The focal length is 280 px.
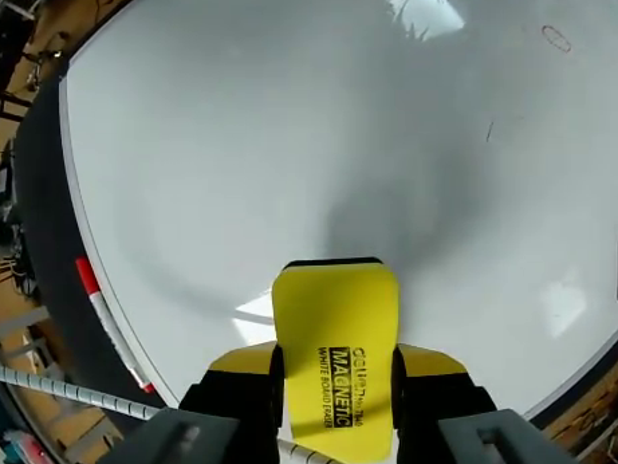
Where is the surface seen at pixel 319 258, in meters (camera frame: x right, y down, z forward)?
(0.007, 0.017, 0.183)

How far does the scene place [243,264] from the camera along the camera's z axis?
18.9 cm

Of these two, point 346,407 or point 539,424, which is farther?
point 539,424

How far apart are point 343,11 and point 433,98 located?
0.100 m

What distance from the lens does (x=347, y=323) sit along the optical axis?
0.096 metres

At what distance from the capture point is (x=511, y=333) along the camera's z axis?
6.64 inches

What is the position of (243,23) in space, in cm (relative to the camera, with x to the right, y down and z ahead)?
(-5.8, -16.7, 17.9)

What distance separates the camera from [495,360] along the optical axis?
172mm

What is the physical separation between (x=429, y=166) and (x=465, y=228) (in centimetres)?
4.9

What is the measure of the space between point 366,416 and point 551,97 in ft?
0.871

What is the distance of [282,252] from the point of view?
7.30 inches

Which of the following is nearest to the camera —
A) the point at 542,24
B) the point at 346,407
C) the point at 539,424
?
the point at 346,407

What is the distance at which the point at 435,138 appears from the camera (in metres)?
0.168

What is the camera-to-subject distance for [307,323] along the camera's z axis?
0.098 metres

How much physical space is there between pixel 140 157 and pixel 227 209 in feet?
0.309

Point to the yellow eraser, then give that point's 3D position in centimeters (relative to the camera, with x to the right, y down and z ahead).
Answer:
[334, 348], at (0.8, 4.2, 9.6)

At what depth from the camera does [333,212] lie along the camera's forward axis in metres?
0.180
